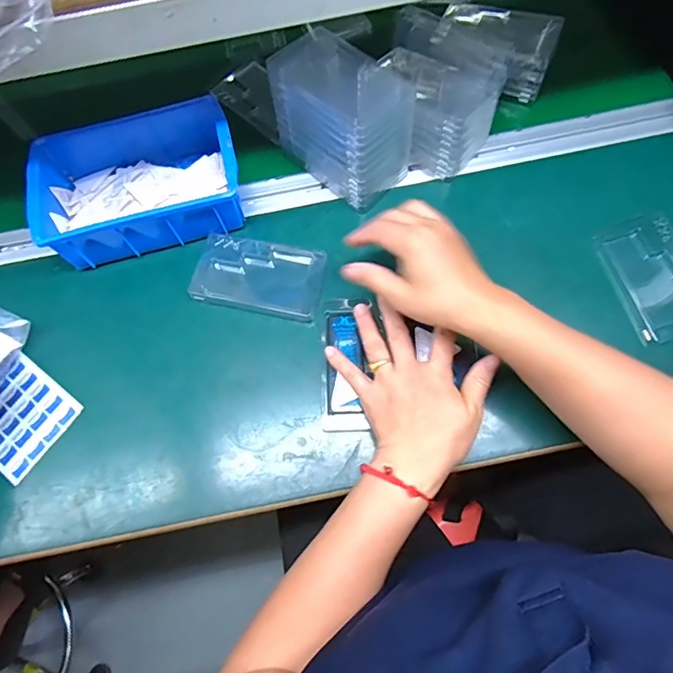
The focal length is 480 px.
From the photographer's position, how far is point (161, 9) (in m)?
0.345

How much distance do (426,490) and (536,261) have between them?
26.7 centimetres

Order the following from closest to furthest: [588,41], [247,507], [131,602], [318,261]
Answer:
1. [247,507]
2. [318,261]
3. [588,41]
4. [131,602]

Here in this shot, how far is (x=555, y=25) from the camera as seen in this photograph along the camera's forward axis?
51.3 cm

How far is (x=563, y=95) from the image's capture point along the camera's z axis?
673 millimetres

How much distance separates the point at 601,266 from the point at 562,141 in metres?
0.162

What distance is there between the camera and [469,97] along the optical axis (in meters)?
0.487

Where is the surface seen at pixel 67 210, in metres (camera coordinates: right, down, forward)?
(-0.285, -0.133, 0.510)

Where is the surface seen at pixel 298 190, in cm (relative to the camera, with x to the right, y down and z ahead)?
(-4.2, -16.2, 53.5)

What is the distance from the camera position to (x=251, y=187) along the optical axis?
529 mm

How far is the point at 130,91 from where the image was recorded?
57.3 cm

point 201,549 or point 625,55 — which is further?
point 201,549

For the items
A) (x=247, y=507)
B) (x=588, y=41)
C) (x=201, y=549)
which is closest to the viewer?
(x=247, y=507)

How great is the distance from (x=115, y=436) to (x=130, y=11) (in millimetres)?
350

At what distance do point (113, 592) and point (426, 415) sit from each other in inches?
43.72

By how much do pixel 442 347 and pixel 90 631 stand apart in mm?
1149

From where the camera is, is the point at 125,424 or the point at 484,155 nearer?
the point at 125,424

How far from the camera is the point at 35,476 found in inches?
17.58

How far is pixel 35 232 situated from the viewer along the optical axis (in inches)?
17.75

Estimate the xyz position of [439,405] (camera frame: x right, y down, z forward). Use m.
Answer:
(0.085, 0.057, 0.394)

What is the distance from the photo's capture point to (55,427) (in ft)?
1.504

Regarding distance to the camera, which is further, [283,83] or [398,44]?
[398,44]

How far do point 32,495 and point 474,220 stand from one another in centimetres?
49.7
